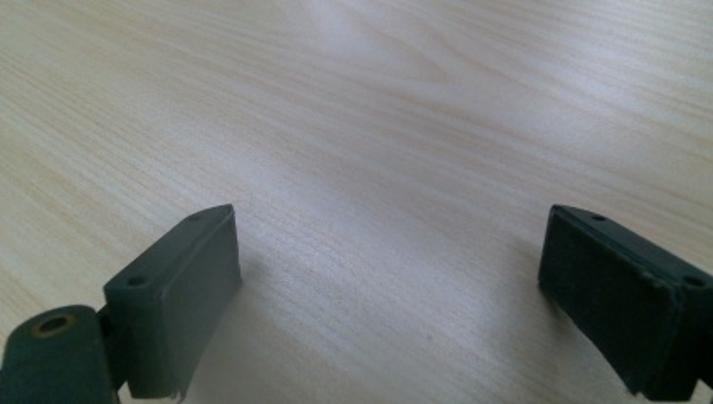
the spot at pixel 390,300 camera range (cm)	9.9
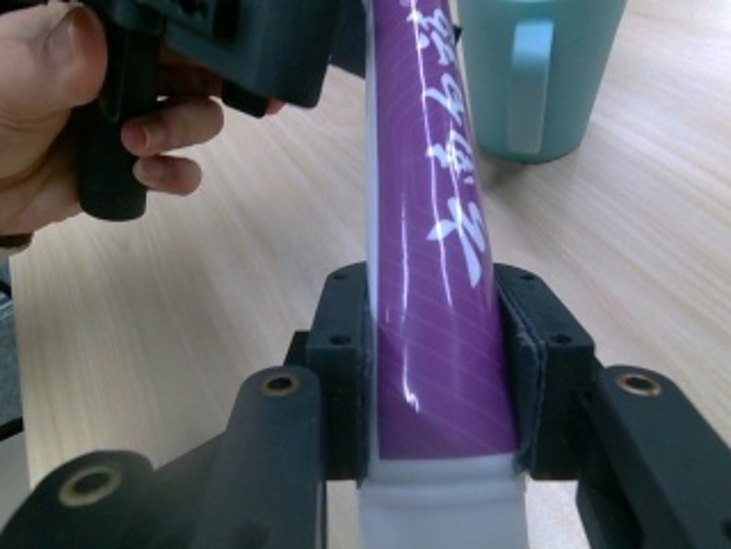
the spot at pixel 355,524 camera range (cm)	19.0
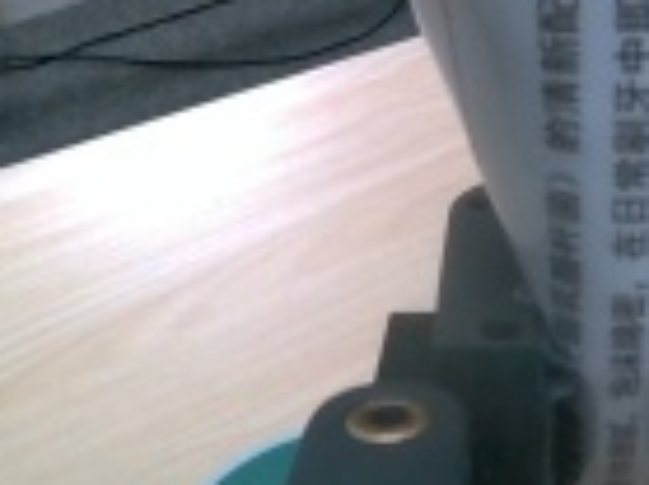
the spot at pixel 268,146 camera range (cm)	46.4
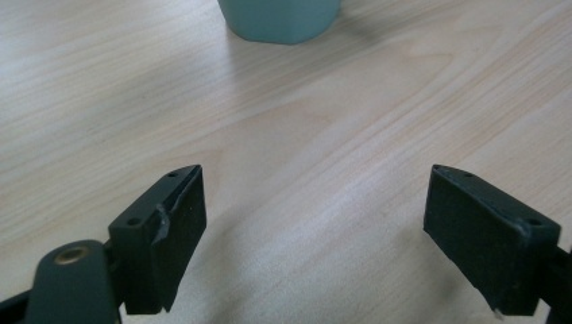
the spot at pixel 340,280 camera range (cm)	10.4
